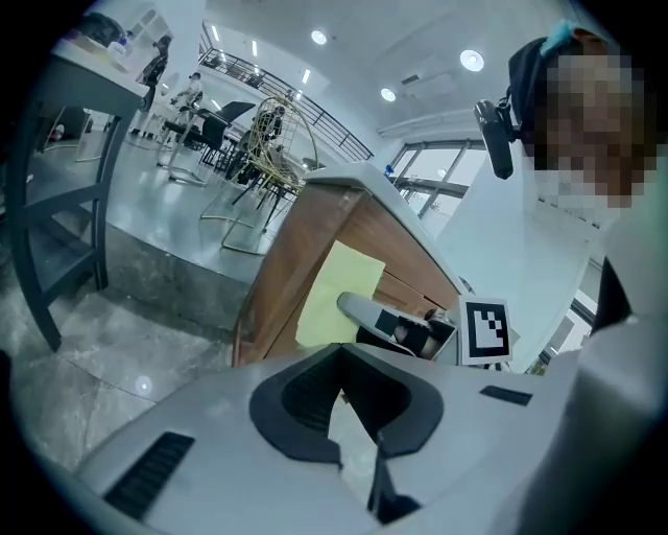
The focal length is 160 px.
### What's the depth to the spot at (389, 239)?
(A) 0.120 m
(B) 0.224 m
B

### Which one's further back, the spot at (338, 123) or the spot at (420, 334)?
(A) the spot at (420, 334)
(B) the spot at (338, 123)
B

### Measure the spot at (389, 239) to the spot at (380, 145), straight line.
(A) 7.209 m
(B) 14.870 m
A

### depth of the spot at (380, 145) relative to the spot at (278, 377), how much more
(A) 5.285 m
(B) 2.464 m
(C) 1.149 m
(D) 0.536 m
A

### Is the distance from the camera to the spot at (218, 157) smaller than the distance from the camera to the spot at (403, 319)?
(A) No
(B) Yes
A

